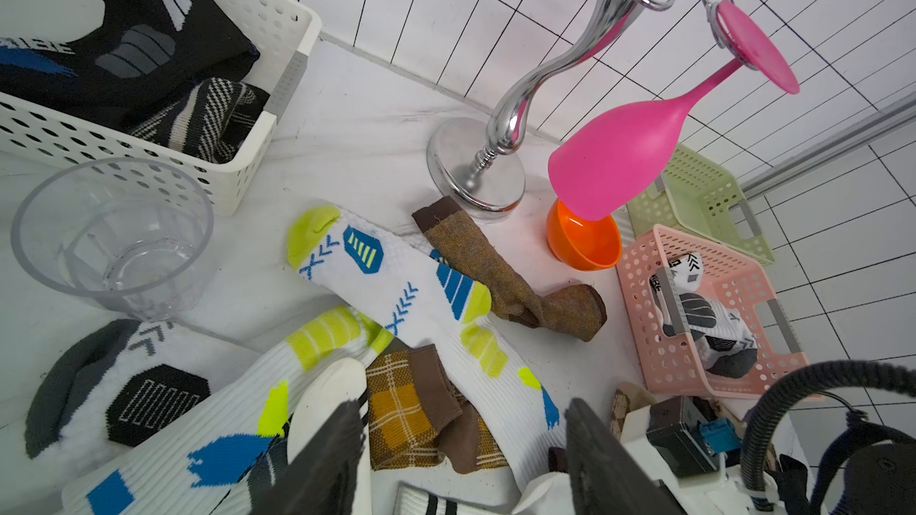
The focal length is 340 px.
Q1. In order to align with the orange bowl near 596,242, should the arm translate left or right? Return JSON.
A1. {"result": "right"}

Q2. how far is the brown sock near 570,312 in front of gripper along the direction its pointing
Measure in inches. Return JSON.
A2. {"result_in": 9.9}

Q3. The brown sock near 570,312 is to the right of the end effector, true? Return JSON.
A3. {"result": true}

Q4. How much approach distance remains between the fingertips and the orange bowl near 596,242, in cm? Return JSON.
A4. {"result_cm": 35.2}

